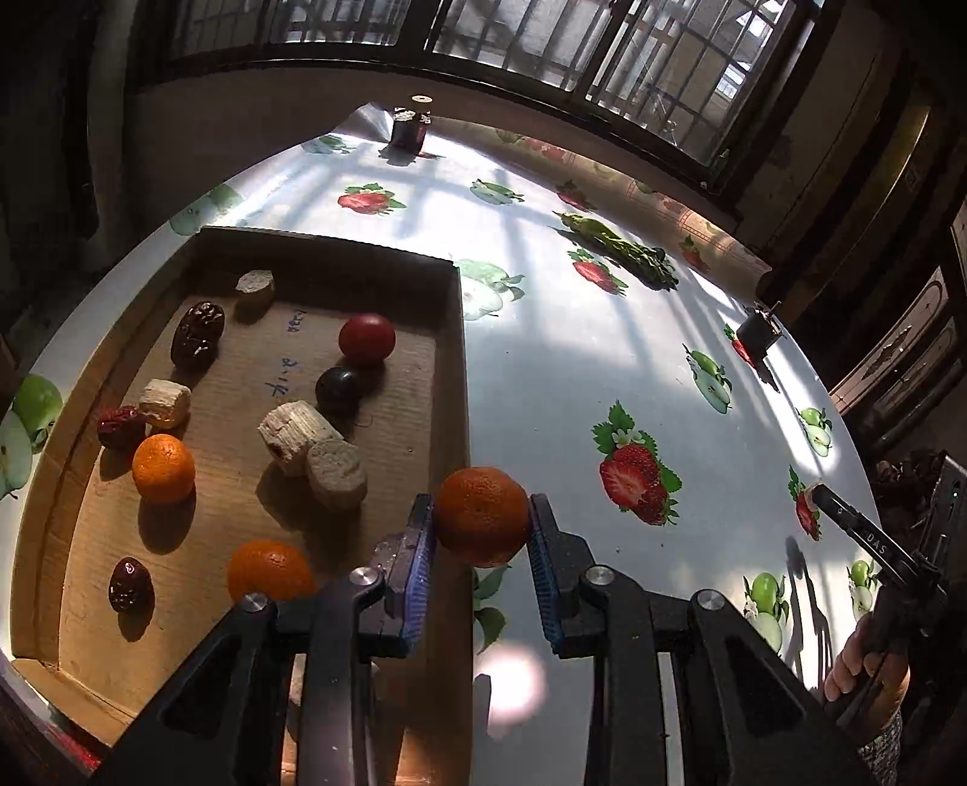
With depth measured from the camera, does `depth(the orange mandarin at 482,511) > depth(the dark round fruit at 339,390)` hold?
no

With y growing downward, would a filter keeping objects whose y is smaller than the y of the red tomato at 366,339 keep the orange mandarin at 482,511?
no

